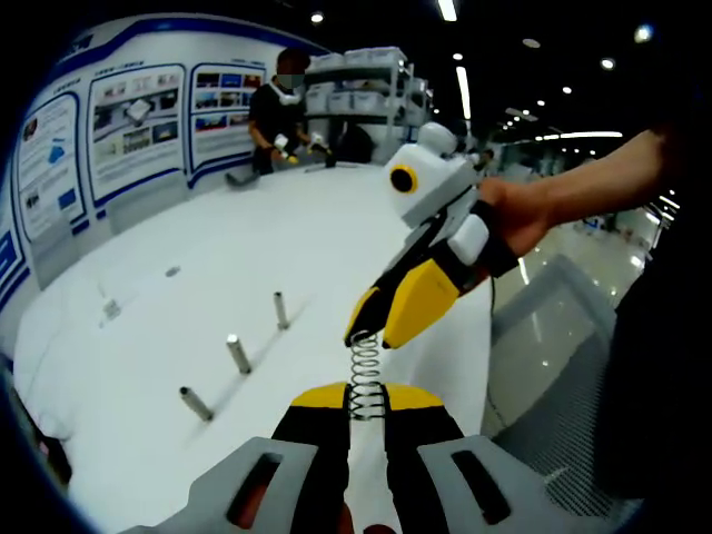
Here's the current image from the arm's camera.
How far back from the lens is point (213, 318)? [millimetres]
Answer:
302
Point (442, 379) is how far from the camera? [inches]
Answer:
10
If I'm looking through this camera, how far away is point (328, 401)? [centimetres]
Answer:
8
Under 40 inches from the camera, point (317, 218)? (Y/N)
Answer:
Y.
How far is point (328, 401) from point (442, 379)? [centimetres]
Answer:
21
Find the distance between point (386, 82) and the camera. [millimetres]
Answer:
2754
